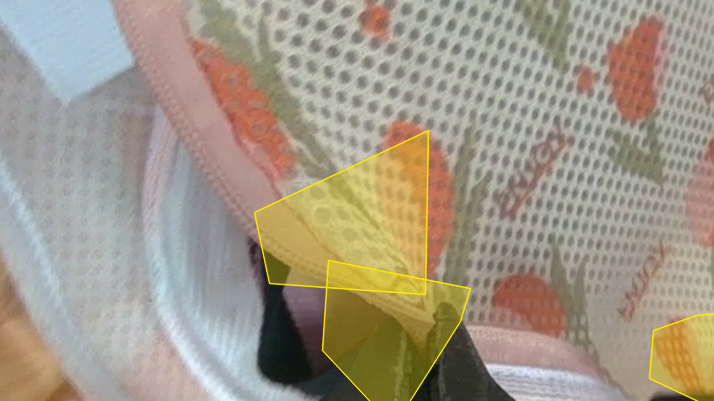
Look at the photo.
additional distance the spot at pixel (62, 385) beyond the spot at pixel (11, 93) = 3.5 cm
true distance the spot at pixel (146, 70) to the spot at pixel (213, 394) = 10.4 cm
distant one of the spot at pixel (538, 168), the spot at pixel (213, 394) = the spot at pixel (213, 394)
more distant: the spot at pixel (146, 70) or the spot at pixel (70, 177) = the spot at pixel (70, 177)
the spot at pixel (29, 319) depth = 20.5 cm
